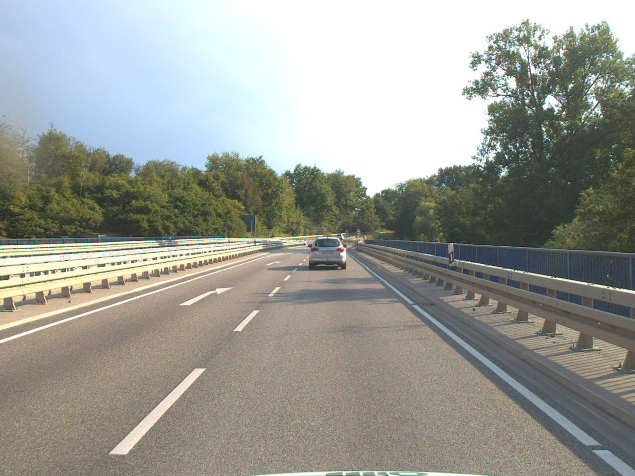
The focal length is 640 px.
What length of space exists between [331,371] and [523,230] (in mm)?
75935

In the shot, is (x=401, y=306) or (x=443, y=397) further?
(x=401, y=306)

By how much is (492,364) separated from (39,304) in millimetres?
9535

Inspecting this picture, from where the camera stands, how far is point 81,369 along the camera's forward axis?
7.50 metres

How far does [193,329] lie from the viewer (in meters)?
10.4

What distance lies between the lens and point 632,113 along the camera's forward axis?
29173 millimetres

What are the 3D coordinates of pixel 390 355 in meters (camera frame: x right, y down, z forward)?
(0.94, 1.44, 8.24)

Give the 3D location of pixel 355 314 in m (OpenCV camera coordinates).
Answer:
(0.72, 1.40, 12.23)

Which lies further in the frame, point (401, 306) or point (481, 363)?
point (401, 306)

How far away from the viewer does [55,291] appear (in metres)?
15.6

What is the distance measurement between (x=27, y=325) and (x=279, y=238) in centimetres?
6828

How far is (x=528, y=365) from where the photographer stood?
7611 mm

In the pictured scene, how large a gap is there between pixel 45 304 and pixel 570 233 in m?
33.5

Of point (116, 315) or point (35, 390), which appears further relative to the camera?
point (116, 315)

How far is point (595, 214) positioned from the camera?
1437 inches

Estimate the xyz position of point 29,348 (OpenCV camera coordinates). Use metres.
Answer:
(-3.83, 1.40, 8.68)

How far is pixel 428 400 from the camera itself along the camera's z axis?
609cm

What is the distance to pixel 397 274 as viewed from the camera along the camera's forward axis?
23200mm

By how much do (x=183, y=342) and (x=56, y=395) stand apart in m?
3.09

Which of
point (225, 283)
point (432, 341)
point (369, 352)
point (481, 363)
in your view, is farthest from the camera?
point (225, 283)

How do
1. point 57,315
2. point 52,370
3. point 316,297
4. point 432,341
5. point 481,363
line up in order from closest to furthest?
point 52,370, point 481,363, point 432,341, point 57,315, point 316,297

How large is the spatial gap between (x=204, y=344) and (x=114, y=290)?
26.1 feet

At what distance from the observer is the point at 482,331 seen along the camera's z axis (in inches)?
403
